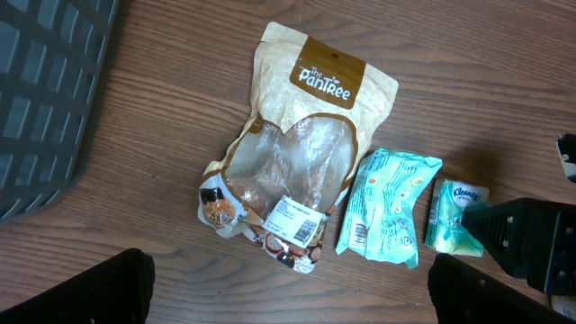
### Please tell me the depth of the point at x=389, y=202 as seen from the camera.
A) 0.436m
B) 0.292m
B) 0.292m

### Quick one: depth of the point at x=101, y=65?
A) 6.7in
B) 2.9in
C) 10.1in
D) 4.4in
C) 10.1in

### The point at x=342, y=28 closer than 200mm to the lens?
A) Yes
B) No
B) No

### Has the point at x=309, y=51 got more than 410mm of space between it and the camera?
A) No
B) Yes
A) No

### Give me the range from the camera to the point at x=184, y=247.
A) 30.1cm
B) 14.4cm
A) 30.1cm

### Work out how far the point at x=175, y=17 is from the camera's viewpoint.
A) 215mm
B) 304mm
B) 304mm

